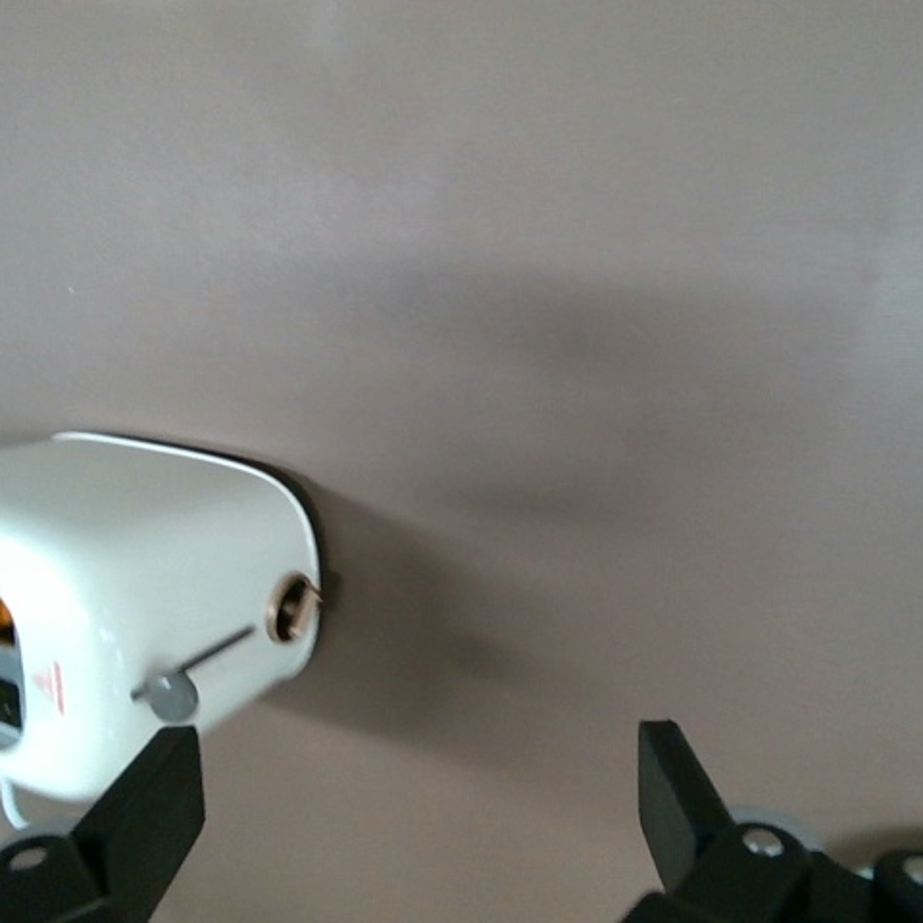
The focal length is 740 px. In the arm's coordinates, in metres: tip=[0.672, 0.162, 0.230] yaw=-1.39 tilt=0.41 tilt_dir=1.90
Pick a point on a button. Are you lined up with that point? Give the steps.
Button: pixel (175, 695)
Where the gripper would land: (640, 488)
Error right in the picture ~ -0.165 m
Error up in the picture ~ -0.070 m
Picture right, in the arm's axes = (cos(yaw), sin(yaw)) = (cos(-1.39), sin(-1.39)) = (0.180, -0.984)
Picture up, in the arm's axes = (-sin(yaw), cos(yaw)) = (0.984, 0.180)
Move = error right * picture right + error up * picture up = -0.165 * (0.180, -0.984) + (-0.070) * (0.984, 0.180) = (-0.099, 0.150) m
Target = tip + move = (0.672, 0.162) + (-0.099, 0.150) = (0.573, 0.312) m
Distance to move = sqrt((-0.099)**2 + 0.150**2) = 0.180 m
Lined up (within 0.02 m)? 0.180 >= 0.02, so no
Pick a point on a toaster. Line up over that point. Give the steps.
Toaster: pixel (100, 560)
Where the gripper would land: (640, 488)
Error right in the picture ~ -0.200 m
Error up in the picture ~ -0.015 m
Picture right, in the arm's axes = (cos(yaw), sin(yaw)) = (cos(-1.39), sin(-1.39)) = (0.180, -0.984)
Picture up, in the arm's axes = (-sin(yaw), cos(yaw)) = (0.984, 0.180)
Move = error right * picture right + error up * picture up = -0.200 * (0.180, -0.984) + (-0.015) * (0.984, 0.180) = (-0.051, 0.194) m
Target = tip + move = (0.672, 0.162) + (-0.051, 0.194) = (0.621, 0.356) m
Distance to move = sqrt((-0.051)**2 + 0.194**2) = 0.201 m
Already lined up (within 0.02 m)? 0.201 >= 0.02, so no
